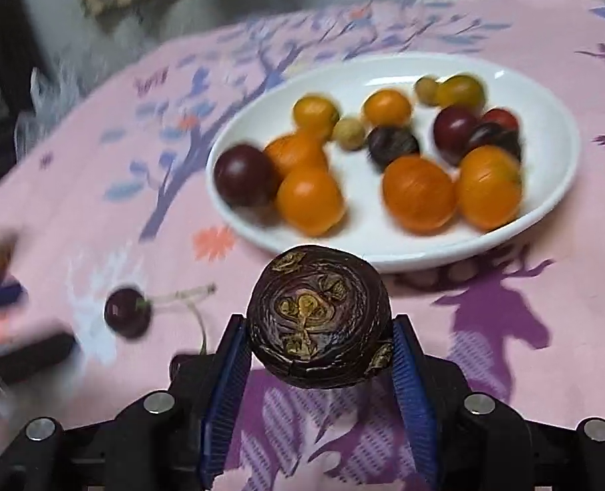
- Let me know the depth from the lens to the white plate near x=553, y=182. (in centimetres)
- ~19.4 centimetres
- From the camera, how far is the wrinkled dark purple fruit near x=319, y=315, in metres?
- ~0.112 metres
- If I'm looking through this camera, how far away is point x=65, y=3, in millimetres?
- ~1098 millimetres
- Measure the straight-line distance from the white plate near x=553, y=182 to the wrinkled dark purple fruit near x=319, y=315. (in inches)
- ~6.5 inches
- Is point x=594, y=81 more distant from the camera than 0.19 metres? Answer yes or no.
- yes
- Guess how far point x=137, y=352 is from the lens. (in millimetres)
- ~216 millimetres
